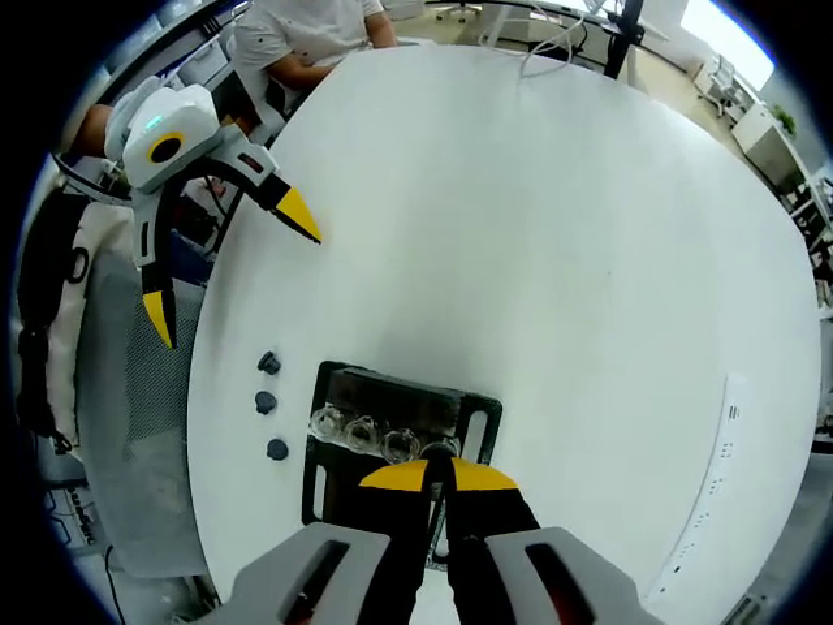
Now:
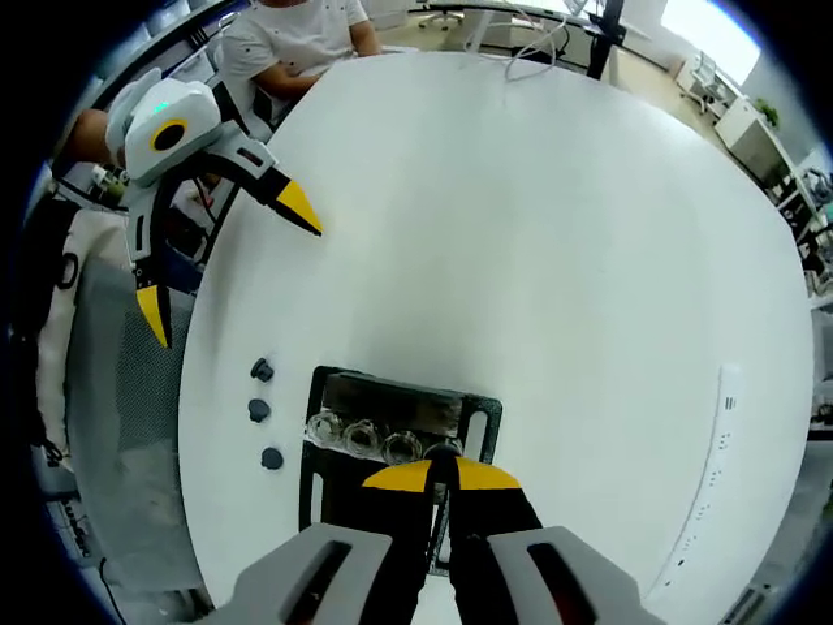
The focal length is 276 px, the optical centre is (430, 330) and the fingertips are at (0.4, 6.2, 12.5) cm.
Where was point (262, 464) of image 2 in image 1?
[267, 455]
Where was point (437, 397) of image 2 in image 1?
[438, 396]
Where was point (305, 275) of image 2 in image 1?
[311, 273]
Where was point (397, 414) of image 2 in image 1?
[398, 412]
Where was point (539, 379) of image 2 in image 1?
[543, 384]
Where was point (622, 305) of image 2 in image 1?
[627, 312]
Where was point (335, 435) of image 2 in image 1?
[337, 430]
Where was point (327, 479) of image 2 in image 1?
[330, 472]
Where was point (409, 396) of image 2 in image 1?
[410, 394]
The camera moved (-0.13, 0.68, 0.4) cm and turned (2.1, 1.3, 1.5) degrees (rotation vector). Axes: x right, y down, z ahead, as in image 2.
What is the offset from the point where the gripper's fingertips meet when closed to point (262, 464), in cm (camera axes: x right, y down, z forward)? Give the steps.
Match in image 1: (267, 455)
Lens distortion: too large to triangulate
Depth by eye ≈ 17.1 cm
Right of the camera ≈ -13.4 cm
Down from the camera ≈ 10.7 cm
From the fingertips = (right, down, depth) - fingertips = (-13.4, 10.7, 17.1) - (0.4, 6.2, 12.5) = (-13.8, 4.5, 4.6) cm
Between the fingers? no
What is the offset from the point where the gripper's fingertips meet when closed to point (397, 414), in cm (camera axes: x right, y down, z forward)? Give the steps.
Match in image 1: (398, 412)
Lens distortion: small
Corrected for the turn = (398, 412) rotated by (-2.1, -1.3, -1.5) degrees = (394, 424)
Parallax in y = 424 - 414 = 10 px
Pixels from centre = 424 - 330 = 94 px
Depth = (focal length · move down - pixels from centre · move ahead) / parallax = (276 · 0.68 - 94 · 0.4) / 10 = (187.68 - 37.6) / 10 = 150.08 / 10 = 15.0 cm
Right of the camera = (x - centre x) · depth / focal length = (397 - 430) · 15.0 / 276 = -1.8 cm
Down from the camera = (y - centre y) · depth / focal length = (414 - 330) · 15.0 / 276 = 4.6 cm
From the fingertips = (right, down, depth) - fingertips = (-1.8, 4.6, 15.0) - (0.4, 6.2, 12.5) = (-2.2, -1.6, 2.5) cm
Between the fingers? no
